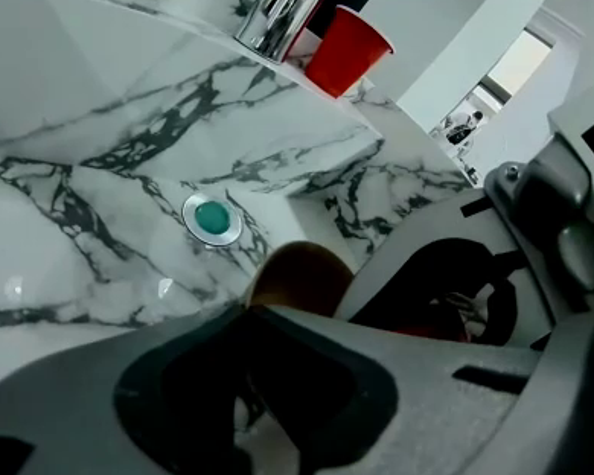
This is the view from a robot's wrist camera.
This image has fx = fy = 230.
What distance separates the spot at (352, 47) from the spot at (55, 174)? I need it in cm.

28.7 cm

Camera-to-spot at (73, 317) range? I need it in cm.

9.3 cm

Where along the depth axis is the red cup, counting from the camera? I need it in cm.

18.3 cm

